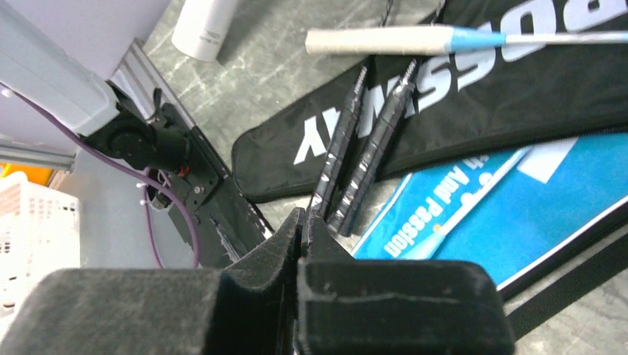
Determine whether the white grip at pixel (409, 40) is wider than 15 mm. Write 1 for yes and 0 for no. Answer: 1
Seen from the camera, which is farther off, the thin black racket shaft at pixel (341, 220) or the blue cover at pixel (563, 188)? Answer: thin black racket shaft
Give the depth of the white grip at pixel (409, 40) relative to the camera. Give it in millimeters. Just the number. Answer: 313
